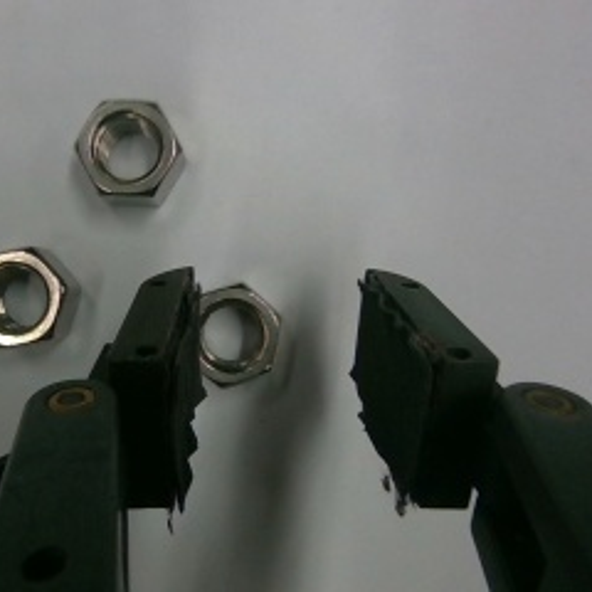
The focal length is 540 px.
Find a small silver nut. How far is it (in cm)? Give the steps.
Location: (122, 119)
Edge pixels: (77, 154), (183, 154)
Apparent span = 183 - 77 = 106 px
Physical span ≈ 2.3 cm
Depth = focal length × physical span / apparent span = 540 × 2.3 / 106 = 11.7 cm
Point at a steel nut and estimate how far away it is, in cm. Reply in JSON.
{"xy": [228, 373], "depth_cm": 12.2}
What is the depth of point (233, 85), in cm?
12.4
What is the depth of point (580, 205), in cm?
12.6
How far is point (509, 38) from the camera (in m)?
0.125
